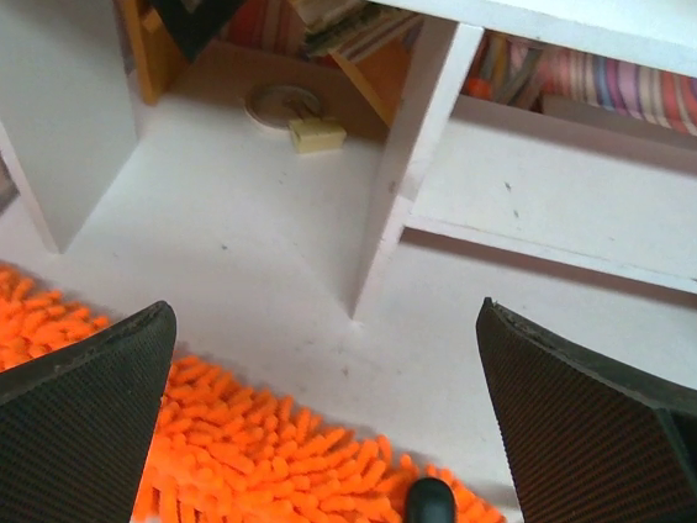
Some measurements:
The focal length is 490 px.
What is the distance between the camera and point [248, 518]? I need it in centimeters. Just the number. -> 25.8
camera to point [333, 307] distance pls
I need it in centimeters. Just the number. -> 38.7
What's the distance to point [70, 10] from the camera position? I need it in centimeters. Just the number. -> 31.3
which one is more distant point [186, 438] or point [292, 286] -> point [292, 286]
